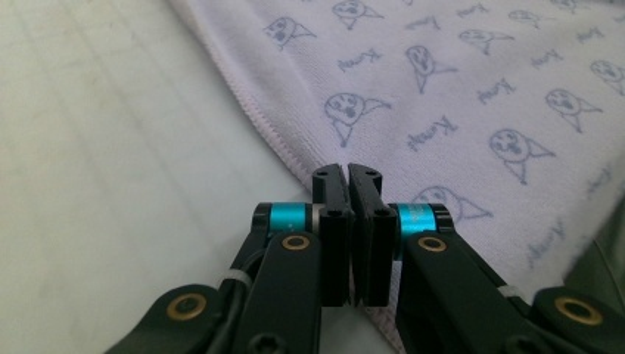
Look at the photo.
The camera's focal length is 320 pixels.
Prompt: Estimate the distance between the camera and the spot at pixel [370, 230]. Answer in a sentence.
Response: In camera coordinates, the spot at pixel [370, 230] has a depth of 2.9in.

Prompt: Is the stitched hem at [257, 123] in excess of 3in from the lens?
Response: Yes.

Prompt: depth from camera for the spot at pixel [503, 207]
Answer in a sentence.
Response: The spot at pixel [503, 207] sits 4.5in from the camera.

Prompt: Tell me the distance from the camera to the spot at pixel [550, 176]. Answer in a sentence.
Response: The estimated depth of the spot at pixel [550, 176] from the camera is 5.2in.

